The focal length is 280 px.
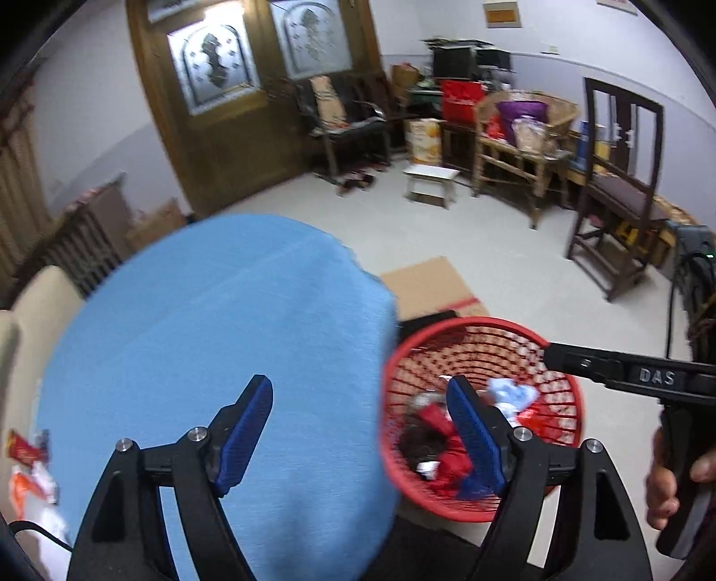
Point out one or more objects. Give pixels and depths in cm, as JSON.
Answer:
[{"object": "blue tablecloth", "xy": [201, 330], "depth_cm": 32.0}]

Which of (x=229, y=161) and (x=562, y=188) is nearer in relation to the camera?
(x=562, y=188)

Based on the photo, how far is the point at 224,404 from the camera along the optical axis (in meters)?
0.241

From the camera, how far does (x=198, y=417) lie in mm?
234

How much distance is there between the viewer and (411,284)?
0.553 m

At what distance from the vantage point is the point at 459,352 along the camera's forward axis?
1.145 ft

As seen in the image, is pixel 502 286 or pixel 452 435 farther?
pixel 502 286

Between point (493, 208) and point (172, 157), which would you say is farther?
point (172, 157)

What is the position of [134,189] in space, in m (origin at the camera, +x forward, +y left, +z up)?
(1.672, 1.978, 1.052)

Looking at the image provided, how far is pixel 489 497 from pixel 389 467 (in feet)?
0.461

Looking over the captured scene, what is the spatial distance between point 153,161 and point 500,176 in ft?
9.050

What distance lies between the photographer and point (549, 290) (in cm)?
100.3

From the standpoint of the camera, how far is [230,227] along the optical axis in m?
0.524

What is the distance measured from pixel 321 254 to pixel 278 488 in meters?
0.300

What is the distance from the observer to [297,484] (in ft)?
0.595

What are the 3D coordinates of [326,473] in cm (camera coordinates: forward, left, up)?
(18.6, 2.4, -12.9)

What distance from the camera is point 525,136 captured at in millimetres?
1057

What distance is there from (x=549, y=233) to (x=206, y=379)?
1.710m
